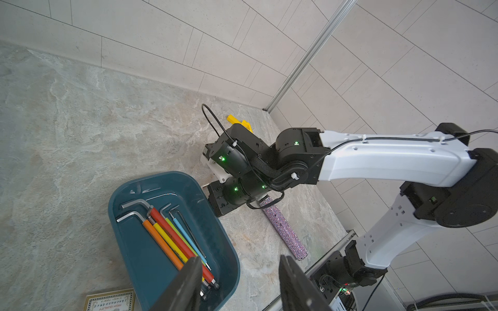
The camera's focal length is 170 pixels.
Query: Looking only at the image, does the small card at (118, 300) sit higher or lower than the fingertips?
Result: Lower.
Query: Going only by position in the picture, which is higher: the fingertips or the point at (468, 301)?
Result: The fingertips.
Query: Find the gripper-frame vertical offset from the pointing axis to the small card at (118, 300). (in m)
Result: Down by 0.183 m.
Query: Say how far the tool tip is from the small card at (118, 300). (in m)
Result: 0.262 m.
